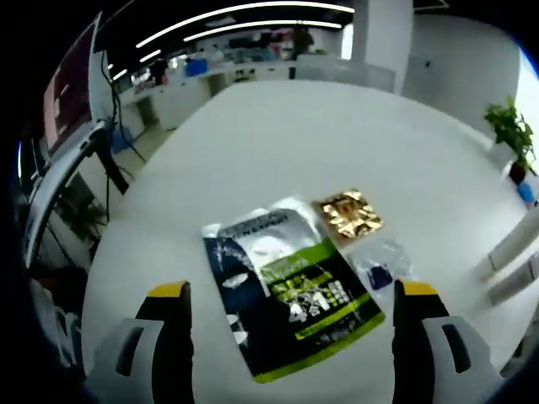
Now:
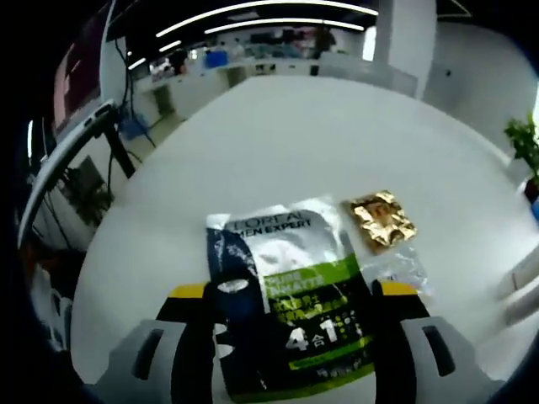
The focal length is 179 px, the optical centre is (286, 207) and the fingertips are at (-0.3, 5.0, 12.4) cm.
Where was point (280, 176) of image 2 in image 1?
[261, 181]
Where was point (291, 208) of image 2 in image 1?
[270, 209]
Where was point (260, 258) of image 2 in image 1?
[253, 254]
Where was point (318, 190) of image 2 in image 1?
[295, 189]
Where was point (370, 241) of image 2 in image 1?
[338, 234]
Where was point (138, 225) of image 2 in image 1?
[139, 238]
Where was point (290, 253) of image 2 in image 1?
[276, 245]
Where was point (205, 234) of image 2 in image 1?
[203, 242]
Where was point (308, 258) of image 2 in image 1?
[291, 246]
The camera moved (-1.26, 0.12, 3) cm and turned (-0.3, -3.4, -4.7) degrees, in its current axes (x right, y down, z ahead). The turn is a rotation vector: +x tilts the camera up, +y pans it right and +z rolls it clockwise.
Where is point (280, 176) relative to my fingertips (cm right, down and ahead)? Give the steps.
Match in image 1: (261, 181)
Lens distortion: small
Corrected for the turn = (261, 181) rotated by (0.3, 3.4, 4.7) degrees = (274, 179)
Disparity in x = 274 − 280 = -6 px, too small to triangulate
Depth ≈ 19.9 cm
Right of the camera = (x − centre x) × depth ÷ focal length = (280 − 286) × 19.9 ÷ 179 = -0.7 cm
Down from the camera = (y − centre y) × depth ÷ focal length = (176 − 207) × 19.9 ÷ 179 = -3.4 cm
From the fingertips = (right, down, depth) − fingertips = (-0.7, -3.4, 19.9) − (-0.3, 5.0, 12.4) = (-0.4, -8.4, 7.5) cm
If I closed now, would that point be between the fingertips? no
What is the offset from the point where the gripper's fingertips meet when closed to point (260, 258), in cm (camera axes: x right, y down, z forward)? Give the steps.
Match in image 1: (253, 254)
Lens distortion: small
Corrected for the turn = (253, 254) rotated by (0.3, 3.4, 4.7) degrees = (260, 250)
Disparity in y = 250 − 258 = -8 px, too small to triangulate
Depth ≈ 13.0 cm
Right of the camera ≈ -1.9 cm
Down from the camera ≈ 3.9 cm
From the fingertips = (right, down, depth) − fingertips = (-1.9, 3.9, 13.0) − (-0.3, 5.0, 12.4) = (-1.6, -1.1, 0.6) cm
If I closed now, would that point be between the fingertips? maybe
